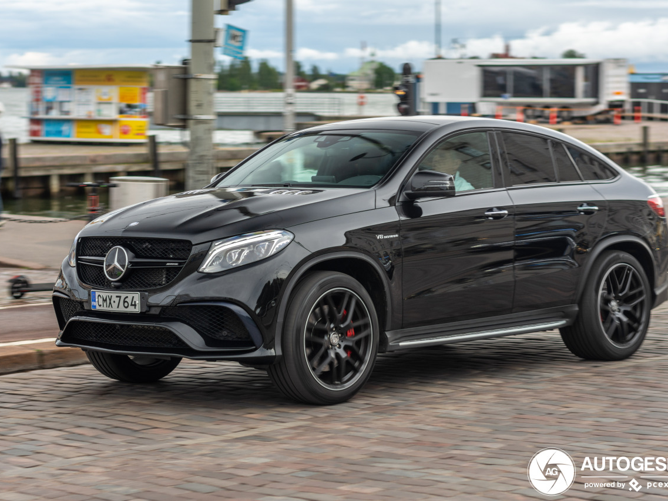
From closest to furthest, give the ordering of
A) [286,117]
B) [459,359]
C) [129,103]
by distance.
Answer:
[459,359] → [286,117] → [129,103]

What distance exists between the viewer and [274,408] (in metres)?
6.06

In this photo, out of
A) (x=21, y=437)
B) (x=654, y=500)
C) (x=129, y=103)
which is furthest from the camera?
(x=129, y=103)

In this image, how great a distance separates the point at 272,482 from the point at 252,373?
2.85m

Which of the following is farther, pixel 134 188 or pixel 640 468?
pixel 134 188

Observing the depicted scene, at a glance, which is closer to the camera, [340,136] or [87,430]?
[87,430]

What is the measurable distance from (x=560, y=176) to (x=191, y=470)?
398 cm

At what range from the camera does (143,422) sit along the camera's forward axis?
5751mm

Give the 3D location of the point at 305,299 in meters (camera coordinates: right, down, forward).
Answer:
(-0.16, 0.28, 5.77)

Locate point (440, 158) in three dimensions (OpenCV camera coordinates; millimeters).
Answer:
(714, -616, 6804)

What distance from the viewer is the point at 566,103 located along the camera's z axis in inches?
2554

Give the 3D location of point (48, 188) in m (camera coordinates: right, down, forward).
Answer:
(-9.68, -2.09, 34.57)

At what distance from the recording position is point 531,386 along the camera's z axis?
6772 mm

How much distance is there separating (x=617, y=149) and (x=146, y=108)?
23.3m

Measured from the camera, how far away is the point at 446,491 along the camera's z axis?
4.33 m

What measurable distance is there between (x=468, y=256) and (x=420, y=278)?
1.40 ft

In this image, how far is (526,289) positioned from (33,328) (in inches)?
169

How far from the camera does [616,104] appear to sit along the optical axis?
220 feet

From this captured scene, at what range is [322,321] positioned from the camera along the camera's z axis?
596 cm

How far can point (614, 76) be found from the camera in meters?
64.9

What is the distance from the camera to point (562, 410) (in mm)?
6011

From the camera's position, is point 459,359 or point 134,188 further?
point 134,188

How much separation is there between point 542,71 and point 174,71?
57242mm
